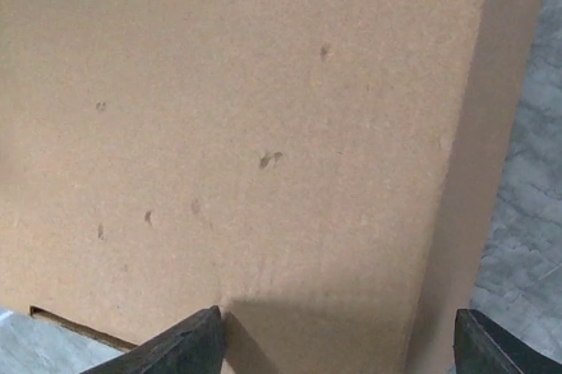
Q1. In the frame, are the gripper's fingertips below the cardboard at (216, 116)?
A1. yes

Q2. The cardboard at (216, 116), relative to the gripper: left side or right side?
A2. left

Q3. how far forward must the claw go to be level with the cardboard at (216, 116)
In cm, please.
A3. roughly 3.7 cm

